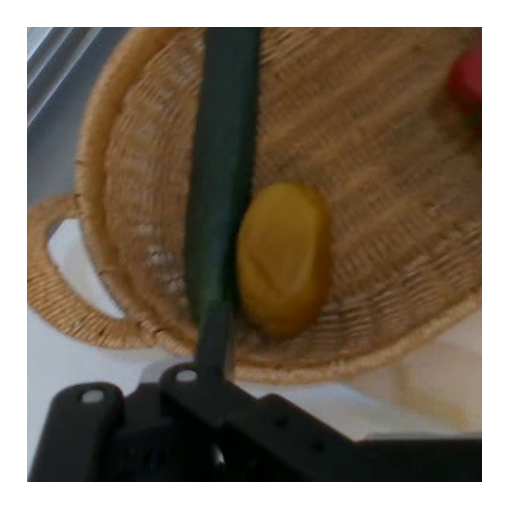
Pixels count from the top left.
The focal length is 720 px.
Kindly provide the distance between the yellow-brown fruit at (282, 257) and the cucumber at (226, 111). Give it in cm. 9.6 cm.
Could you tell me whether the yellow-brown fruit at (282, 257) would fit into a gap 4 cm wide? No.
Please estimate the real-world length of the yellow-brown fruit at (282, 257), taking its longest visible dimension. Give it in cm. 9.0 cm.
